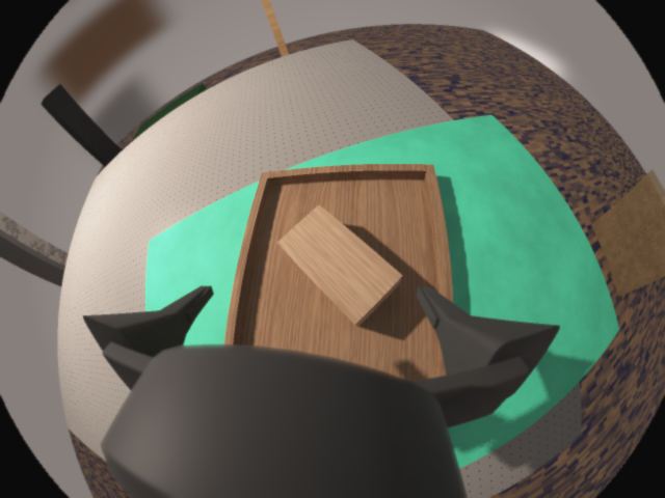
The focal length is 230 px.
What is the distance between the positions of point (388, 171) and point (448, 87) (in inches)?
84.46

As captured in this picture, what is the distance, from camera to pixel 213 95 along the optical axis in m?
0.362

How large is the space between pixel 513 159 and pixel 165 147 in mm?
536

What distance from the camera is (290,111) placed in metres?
0.260

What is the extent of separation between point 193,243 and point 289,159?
13.2cm

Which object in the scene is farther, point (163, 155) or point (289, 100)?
point (163, 155)

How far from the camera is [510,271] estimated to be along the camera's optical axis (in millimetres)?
136

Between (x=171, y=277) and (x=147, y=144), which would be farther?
(x=147, y=144)

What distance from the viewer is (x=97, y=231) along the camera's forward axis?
283 mm

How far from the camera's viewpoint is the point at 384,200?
0.175 metres

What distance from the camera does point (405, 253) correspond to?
15.5 cm

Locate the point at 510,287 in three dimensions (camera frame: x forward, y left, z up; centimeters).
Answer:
(13.1, -13.4, -2.9)

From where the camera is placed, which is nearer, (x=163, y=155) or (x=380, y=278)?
(x=380, y=278)

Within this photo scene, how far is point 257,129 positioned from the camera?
0.847 feet

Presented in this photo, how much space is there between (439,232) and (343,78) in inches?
11.51

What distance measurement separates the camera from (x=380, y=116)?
225mm

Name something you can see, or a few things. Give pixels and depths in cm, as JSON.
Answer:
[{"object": "block", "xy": [340, 264], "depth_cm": 13.5}, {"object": "tray", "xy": [383, 222], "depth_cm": 16.8}]

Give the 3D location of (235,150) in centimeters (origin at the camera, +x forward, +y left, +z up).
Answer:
(24.8, 12.2, 12.4)
